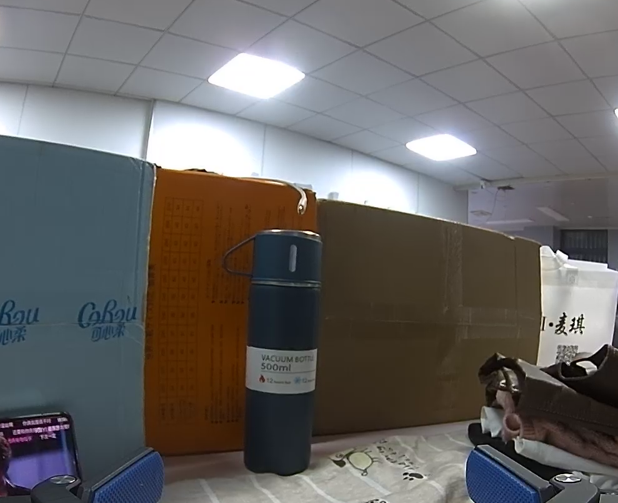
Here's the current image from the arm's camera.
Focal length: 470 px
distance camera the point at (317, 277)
~441 millimeters.
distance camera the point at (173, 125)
~4147 millimeters.
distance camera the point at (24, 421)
~283 millimeters.
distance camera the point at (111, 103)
~3857 millimeters.
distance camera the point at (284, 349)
~417 millimeters.
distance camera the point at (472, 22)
~2624 millimeters.
